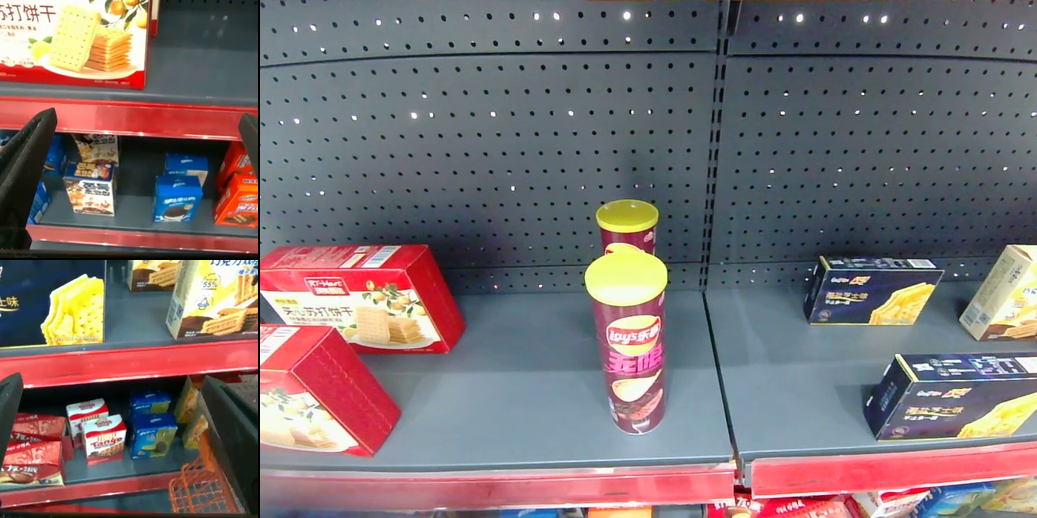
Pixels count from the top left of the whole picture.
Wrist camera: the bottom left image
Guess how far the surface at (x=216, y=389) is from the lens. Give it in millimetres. 114 mm
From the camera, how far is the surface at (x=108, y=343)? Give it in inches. 11.7 in
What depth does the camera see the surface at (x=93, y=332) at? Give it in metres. 0.283 m
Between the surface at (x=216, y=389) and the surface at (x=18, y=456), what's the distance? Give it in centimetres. 52.9 cm
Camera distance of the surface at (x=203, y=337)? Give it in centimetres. 31.3 cm
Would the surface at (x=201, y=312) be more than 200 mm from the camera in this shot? Yes
